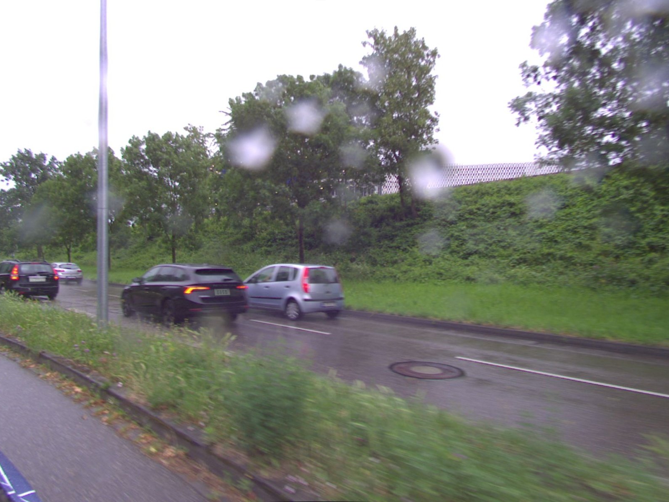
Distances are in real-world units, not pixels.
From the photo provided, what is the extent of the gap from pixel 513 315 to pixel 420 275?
7.94 meters

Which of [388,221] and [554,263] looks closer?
[554,263]

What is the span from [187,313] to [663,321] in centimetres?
983

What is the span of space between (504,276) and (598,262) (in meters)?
3.26

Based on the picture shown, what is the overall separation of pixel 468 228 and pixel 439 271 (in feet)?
18.5

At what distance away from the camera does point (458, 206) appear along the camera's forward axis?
83.8ft

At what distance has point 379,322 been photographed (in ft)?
38.8

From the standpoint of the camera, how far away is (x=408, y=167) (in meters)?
22.4

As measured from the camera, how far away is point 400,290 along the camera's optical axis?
16.4 meters

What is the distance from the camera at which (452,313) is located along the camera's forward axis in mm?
11259

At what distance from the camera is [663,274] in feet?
45.4

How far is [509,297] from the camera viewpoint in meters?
13.2

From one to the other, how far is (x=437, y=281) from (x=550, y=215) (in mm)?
7425

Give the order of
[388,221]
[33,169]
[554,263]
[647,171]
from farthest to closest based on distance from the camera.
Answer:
[33,169]
[388,221]
[554,263]
[647,171]

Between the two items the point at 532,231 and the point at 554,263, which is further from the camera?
the point at 532,231

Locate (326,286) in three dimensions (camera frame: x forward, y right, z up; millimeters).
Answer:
(10204, -196, -844)

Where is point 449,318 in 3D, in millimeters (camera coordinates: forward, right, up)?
(10662, 2908, -1668)

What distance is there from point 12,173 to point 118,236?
57695 mm

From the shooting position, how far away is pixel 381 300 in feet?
43.8

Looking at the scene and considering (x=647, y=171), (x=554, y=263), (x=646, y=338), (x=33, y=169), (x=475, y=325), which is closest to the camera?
(x=646, y=338)

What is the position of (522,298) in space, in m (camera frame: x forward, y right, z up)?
(13.26, 5.89, -1.44)

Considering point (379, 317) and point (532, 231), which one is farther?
point (532, 231)

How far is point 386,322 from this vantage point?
11.7 m
